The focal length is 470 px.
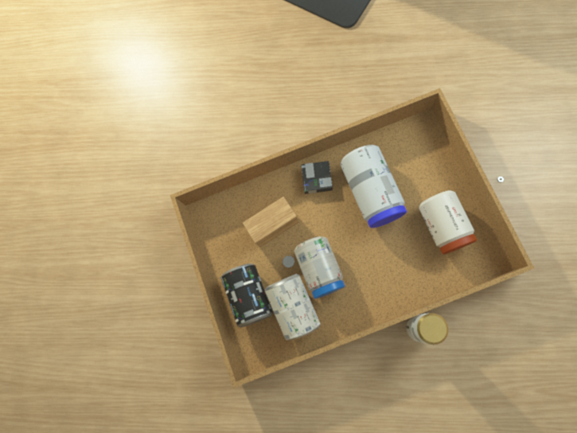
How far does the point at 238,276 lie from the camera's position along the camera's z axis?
92.2 cm

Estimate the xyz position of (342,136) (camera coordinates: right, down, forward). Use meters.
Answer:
(0.115, -0.170, 1.000)

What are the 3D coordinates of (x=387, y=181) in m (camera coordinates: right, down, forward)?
(0.196, -0.068, 0.928)

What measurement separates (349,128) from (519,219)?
39.5cm

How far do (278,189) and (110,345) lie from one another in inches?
19.02

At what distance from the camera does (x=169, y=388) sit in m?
0.963

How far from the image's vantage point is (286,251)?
39.30 inches

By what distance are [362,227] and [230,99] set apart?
16.70 inches

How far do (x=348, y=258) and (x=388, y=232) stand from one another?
99mm

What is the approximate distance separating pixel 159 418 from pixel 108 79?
0.777m

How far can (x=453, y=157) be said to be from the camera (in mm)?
1008

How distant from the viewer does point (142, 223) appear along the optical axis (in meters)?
1.046

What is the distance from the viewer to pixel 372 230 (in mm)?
991

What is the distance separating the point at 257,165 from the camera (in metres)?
0.974

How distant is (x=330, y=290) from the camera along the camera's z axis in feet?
2.967

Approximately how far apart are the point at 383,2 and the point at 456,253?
2.004 feet

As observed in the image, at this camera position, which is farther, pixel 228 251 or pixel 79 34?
pixel 79 34

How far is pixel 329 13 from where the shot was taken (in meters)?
1.106

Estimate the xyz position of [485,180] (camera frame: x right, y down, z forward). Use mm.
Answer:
(383, -71, 919)
